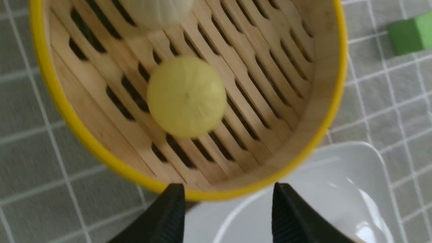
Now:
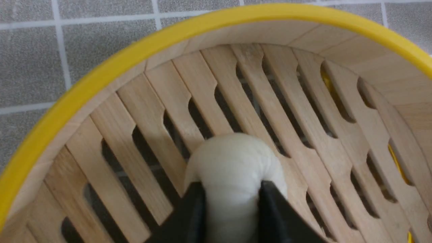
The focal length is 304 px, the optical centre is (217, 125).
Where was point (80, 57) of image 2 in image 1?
out of view
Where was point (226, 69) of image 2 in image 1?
out of view
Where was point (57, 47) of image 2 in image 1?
out of view
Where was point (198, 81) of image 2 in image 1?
out of view
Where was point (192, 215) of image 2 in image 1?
on the gripper
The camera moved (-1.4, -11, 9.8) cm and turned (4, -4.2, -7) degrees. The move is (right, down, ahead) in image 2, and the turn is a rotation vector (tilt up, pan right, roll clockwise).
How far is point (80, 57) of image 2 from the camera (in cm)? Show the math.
Same point in image 1: out of view, so can't triangulate
Estimated depth ≈ 15.9 cm
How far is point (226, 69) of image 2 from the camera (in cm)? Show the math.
Same point in image 1: out of view, so can't triangulate
Estimated depth ≈ 15.4 cm
